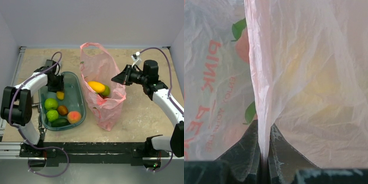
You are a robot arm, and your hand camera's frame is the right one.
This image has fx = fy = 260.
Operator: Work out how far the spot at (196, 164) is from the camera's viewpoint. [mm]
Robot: It's 34 mm away.
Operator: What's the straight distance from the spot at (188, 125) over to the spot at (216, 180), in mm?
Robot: They're about 229 mm apart.
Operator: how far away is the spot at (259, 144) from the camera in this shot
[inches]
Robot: The depth is 4.0 in.
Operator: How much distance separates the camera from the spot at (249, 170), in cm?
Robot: The depth is 7.7 cm.
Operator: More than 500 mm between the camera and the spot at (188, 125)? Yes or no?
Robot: no
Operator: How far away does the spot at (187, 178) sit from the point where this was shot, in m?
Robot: It's 0.032 m away.
